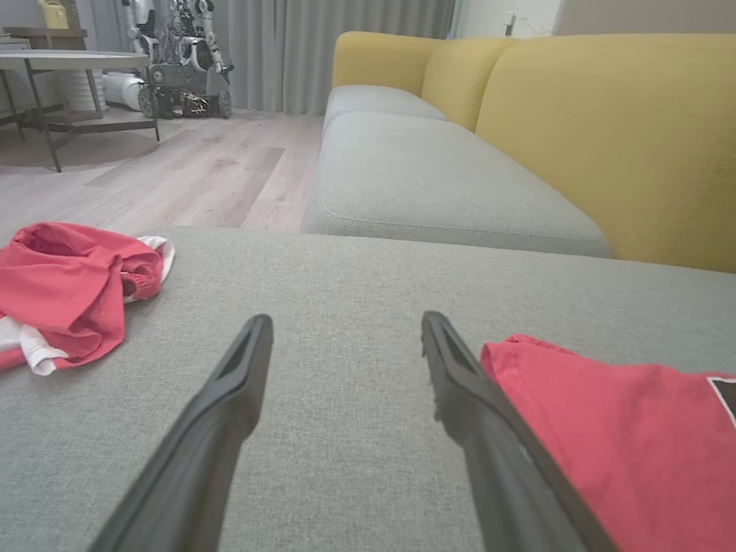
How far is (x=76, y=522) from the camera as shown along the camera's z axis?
171 mm

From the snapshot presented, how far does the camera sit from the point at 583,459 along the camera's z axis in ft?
0.614

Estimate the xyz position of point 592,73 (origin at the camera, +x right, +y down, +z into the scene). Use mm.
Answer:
(512, -462, 891)

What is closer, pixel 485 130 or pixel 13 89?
pixel 485 130

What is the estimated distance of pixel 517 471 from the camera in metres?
0.061

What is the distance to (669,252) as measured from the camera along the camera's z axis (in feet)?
2.176

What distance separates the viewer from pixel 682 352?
33.0cm

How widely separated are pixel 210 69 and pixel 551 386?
356.3 cm

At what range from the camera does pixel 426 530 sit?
190 millimetres

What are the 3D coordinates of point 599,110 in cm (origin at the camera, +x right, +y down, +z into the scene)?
(50.1, -36.0, 84.8)

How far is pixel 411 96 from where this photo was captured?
2.304 meters

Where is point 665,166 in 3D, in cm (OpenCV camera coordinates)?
(50.6, -18.6, 66.2)

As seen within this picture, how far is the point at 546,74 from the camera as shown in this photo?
1.087 metres

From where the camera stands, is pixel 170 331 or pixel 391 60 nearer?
pixel 170 331

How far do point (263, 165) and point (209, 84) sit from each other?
5.144ft

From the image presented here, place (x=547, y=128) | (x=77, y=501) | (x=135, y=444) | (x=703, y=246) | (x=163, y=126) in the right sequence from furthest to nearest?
(x=163, y=126), (x=547, y=128), (x=703, y=246), (x=135, y=444), (x=77, y=501)

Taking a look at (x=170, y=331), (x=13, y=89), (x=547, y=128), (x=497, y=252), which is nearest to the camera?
(x=170, y=331)

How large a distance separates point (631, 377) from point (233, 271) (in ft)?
1.112

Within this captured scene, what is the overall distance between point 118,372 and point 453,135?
4.008 ft

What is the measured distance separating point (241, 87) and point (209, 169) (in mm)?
2039

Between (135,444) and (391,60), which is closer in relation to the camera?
(135,444)

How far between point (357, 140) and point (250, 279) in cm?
77.9

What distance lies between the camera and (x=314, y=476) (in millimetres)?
206
